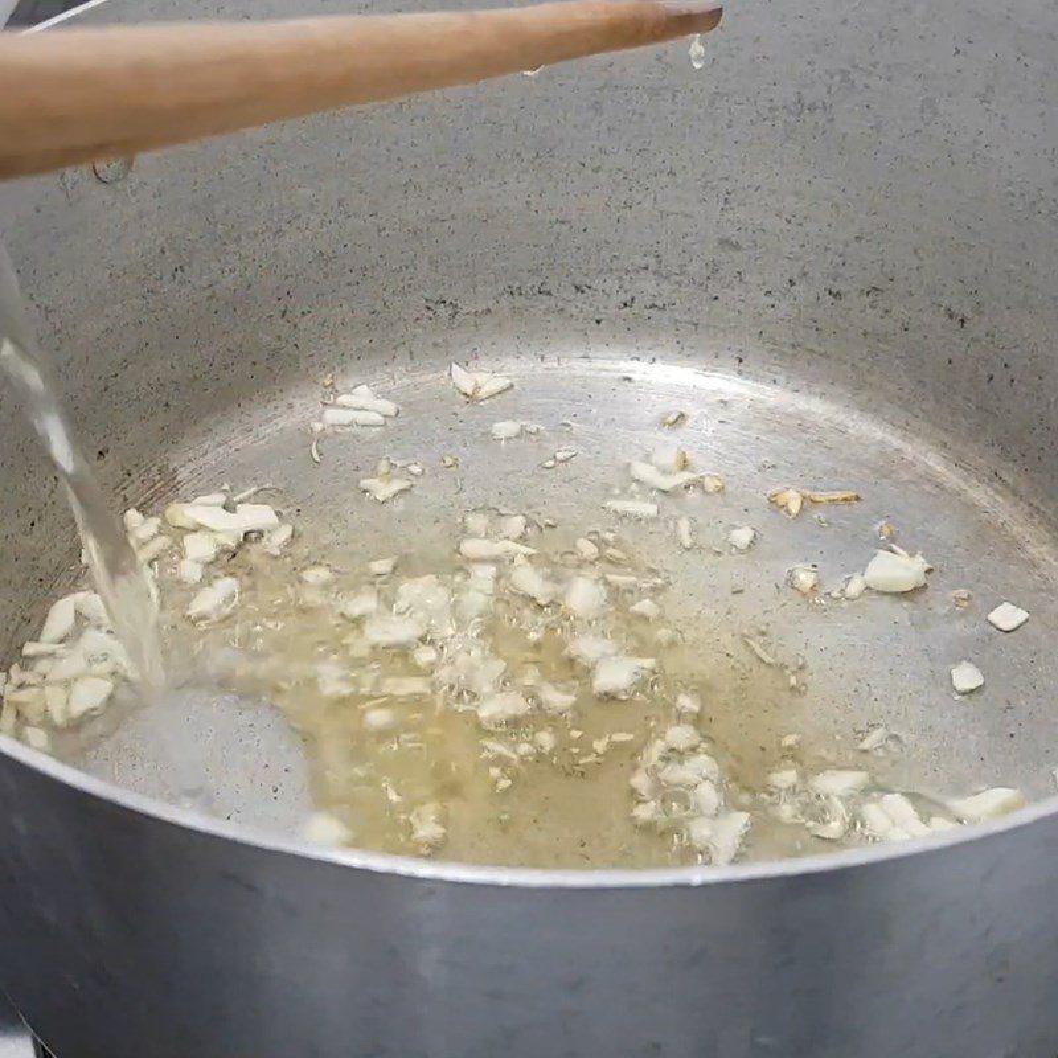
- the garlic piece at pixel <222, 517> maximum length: 2.1 cm.
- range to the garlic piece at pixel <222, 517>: 40.0 cm.
